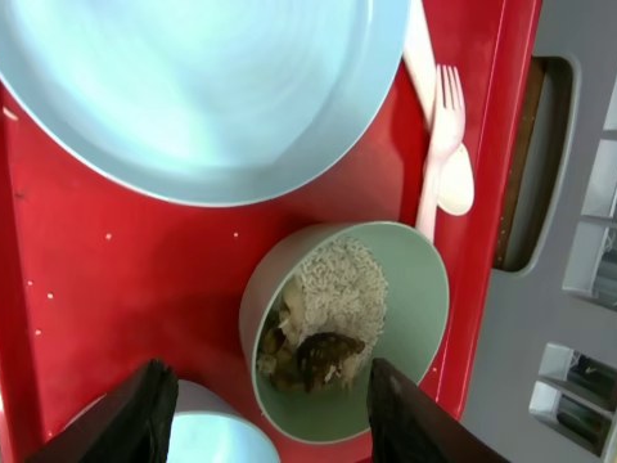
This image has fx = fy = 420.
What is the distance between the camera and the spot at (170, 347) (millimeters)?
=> 207
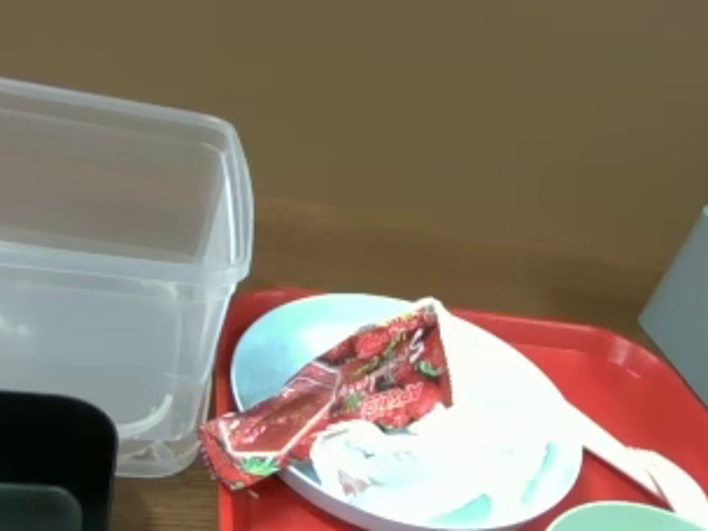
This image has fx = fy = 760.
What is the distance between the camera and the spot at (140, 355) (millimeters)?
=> 301
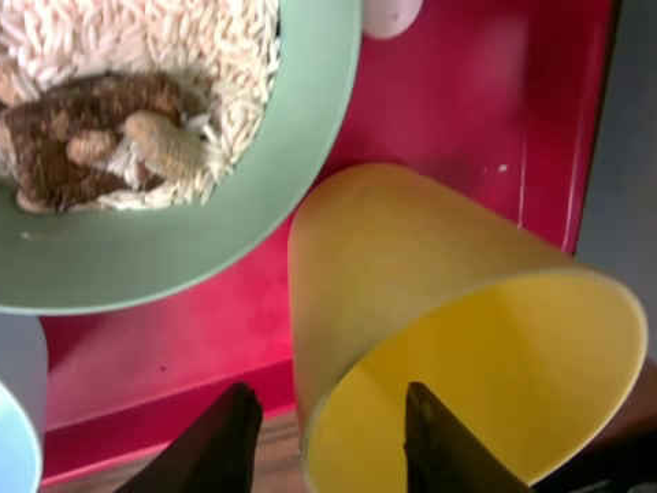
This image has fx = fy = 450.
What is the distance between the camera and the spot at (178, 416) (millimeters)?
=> 178
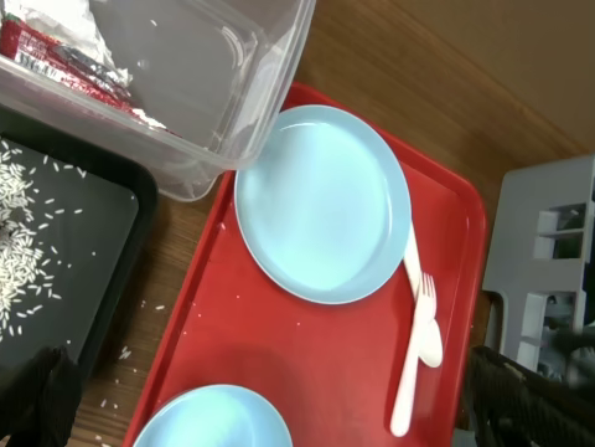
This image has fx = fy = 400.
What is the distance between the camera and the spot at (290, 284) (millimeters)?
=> 352
